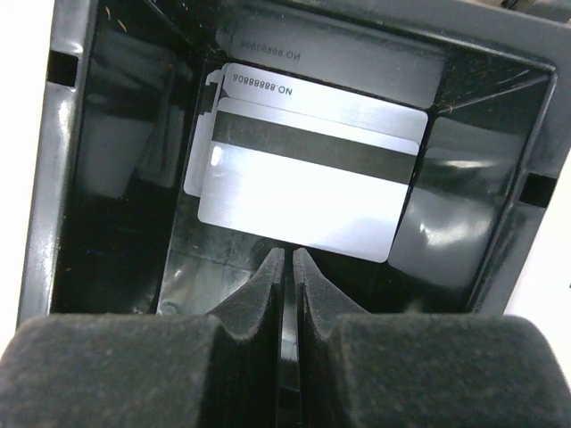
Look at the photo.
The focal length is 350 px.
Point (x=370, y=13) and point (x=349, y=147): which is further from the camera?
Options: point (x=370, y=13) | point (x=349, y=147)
point (x=349, y=147)
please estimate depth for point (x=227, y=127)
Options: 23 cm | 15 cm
15 cm
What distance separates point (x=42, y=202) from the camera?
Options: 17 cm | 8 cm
8 cm
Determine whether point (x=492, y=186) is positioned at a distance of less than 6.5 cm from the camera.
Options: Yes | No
No
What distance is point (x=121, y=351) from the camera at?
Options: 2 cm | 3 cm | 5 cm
3 cm
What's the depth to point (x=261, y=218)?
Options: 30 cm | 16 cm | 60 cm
16 cm
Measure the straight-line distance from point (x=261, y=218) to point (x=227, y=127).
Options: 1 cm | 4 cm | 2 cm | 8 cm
4 cm
